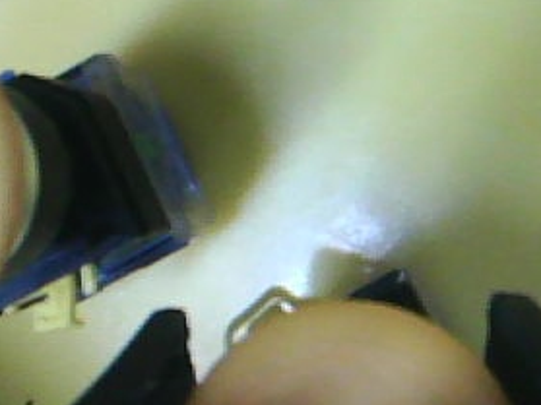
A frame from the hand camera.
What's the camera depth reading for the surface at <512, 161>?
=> 0.167 metres.
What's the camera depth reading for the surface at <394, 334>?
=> 0.096 metres.
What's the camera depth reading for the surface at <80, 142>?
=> 0.145 metres.
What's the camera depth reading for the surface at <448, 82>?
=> 0.169 metres.
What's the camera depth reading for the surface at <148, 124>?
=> 0.169 metres.
